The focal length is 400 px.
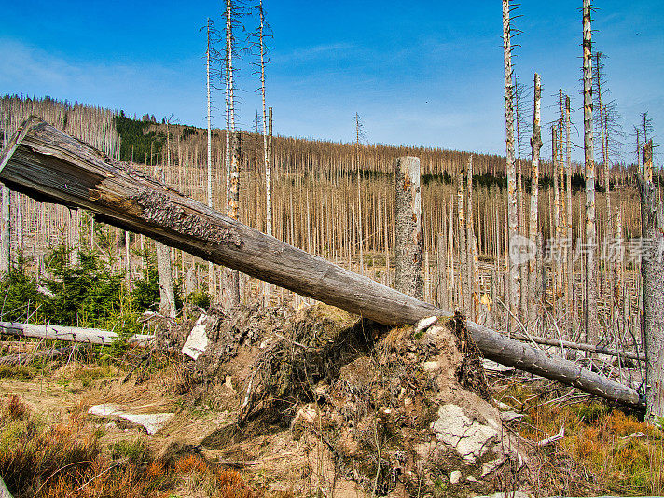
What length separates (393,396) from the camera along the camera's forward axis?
12.1ft

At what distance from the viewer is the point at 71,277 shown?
8.29m

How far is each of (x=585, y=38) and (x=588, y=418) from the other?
8409 mm

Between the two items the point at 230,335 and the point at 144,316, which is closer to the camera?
the point at 230,335

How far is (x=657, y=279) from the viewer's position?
4685 mm

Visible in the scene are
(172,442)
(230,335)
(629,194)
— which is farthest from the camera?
(629,194)

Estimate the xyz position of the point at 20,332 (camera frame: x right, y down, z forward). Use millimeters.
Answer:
(-5520, 1479, 7304)

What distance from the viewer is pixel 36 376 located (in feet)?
22.4

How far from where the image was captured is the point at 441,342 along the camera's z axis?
3.70 m

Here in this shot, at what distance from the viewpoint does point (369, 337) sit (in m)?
4.27

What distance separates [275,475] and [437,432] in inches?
63.3

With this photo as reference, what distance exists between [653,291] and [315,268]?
13.9 feet

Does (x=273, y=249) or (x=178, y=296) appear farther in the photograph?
(x=178, y=296)

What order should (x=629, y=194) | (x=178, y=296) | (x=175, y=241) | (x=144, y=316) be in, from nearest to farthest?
(x=175, y=241)
(x=144, y=316)
(x=178, y=296)
(x=629, y=194)

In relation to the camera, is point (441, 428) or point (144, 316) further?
point (144, 316)

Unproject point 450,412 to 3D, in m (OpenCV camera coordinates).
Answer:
(1.00, 1.37, 3.35)

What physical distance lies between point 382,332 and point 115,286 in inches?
263

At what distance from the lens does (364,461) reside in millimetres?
3533

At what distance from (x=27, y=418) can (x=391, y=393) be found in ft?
13.7

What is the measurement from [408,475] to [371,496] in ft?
1.11

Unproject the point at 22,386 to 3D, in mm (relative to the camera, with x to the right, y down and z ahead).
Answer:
(-4699, 2093, 6273)

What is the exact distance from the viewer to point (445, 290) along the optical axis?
11994mm

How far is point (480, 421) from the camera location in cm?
330
